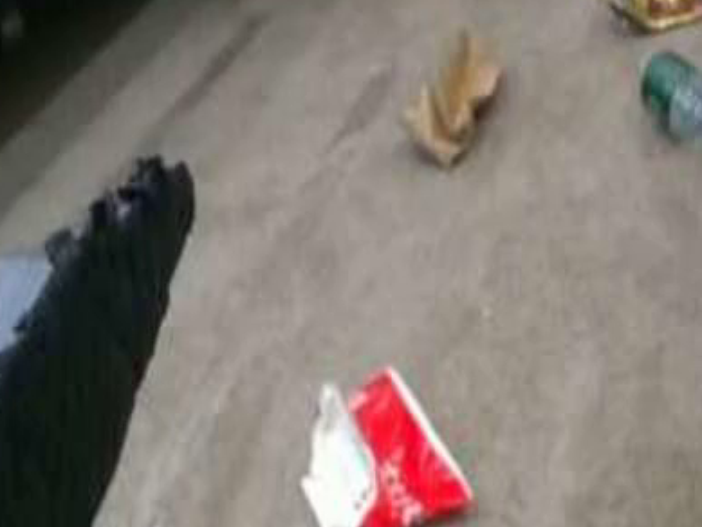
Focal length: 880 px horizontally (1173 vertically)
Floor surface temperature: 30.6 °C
Question: Am I right that the red-and-white packet near 385,461 is closer to the camera than point 157,473, or not? (Y/N)
Answer: Y

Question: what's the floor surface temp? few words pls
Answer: 30.6 °C

Question: The red-and-white packet near 385,461 and the brown paper bag near 453,94: distance? Roughly is fine.
Answer: 0.45 m

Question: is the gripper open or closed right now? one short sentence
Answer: Can't tell, since only one black finger-like part is in view at the left.

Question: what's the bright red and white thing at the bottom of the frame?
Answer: It looks like a crumpled packet or wrapper.

Question: How far off is point 693,174 from whoever took this picture? Roughly is fine.
Answer: 0.87 m

Question: Report the depth value at the green bottle near 693,100. Roughly is fine.
Answer: 0.88 m

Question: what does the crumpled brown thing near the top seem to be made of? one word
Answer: Paper

